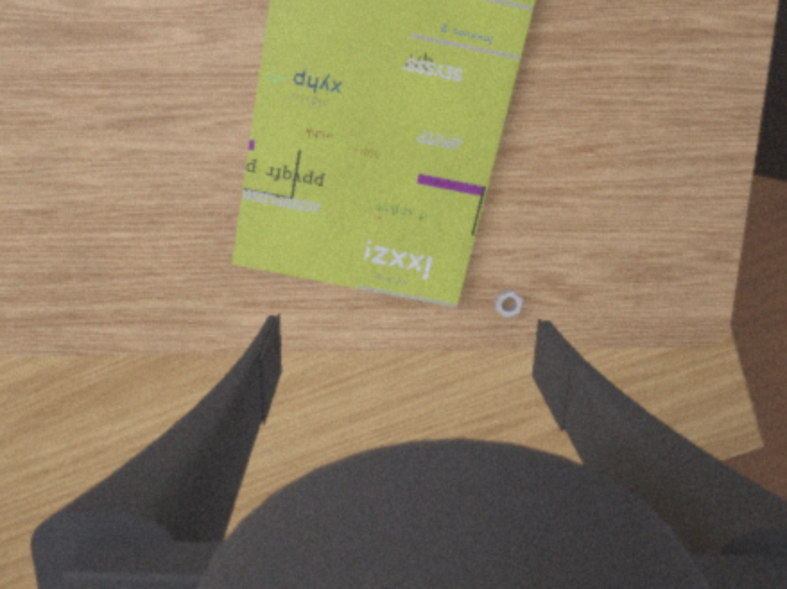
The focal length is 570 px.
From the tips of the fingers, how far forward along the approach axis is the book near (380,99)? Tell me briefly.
That'd be 21.7 centimetres.
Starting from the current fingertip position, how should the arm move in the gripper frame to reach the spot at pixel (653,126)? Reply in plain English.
16.5 centimetres to the right, 4.0 centimetres up and 22.7 centimetres forward to reach the spot at pixel (653,126).
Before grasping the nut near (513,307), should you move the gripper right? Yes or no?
yes
